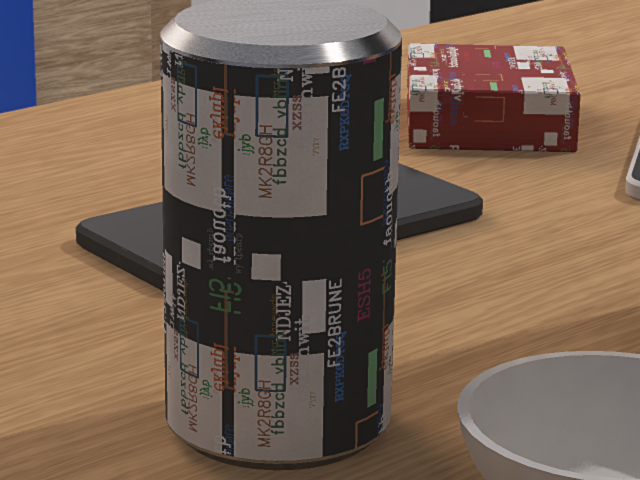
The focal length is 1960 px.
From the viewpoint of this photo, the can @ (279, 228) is 0.521 m away.
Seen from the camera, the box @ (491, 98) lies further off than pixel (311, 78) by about 0.321 m.
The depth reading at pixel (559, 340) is 0.641 m.
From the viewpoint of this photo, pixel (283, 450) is 0.543 m away.
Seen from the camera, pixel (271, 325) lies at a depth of 0.530 m.
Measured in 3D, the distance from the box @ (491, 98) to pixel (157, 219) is 0.178 m.
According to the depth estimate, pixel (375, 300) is 0.543 m from the camera.
